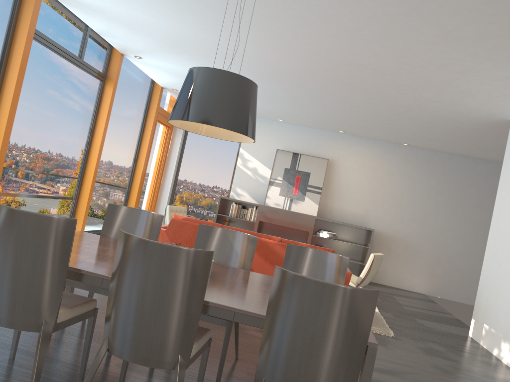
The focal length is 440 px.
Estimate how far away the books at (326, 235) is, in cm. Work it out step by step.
Opposite edges: (315, 234), (335, 234)
True size ~ 43.4 cm
Size in pixels = 335 - 315 = 20 px
Depth = focal length * true size / size in pixels = 440 * 43.4 / 20 = 954.8 cm
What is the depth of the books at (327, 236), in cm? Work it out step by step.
Opposite edges: (315, 234), (337, 238)
True size ~ 48.2 cm
Size in pixels = sqrt((337 - 315)**2 + (238 - 234)**2) = 22 px
Depth = focal length * true size / size in pixels = 440 * 48.2 / 22 = 964.0 cm
